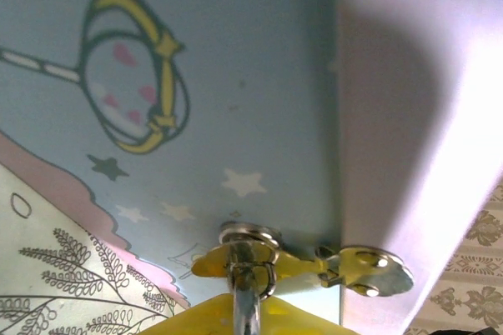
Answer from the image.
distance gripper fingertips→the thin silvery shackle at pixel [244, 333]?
3.2 cm

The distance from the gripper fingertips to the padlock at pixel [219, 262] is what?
2.9 cm

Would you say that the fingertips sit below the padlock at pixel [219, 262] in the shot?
yes

